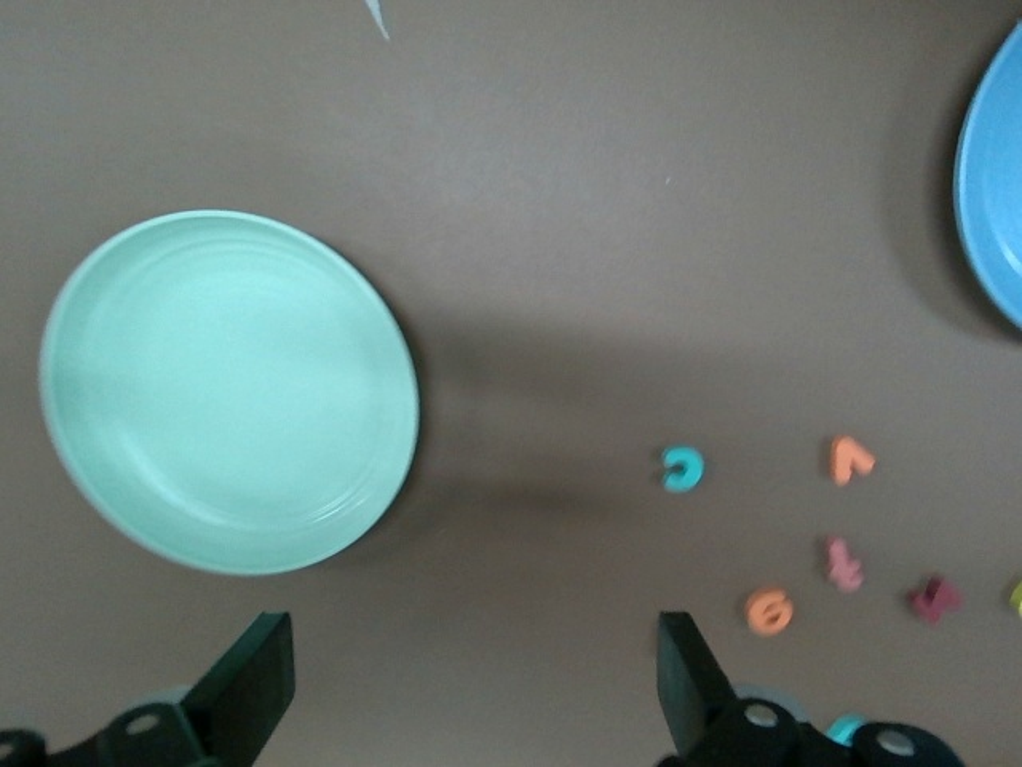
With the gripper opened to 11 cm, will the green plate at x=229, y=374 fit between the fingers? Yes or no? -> No
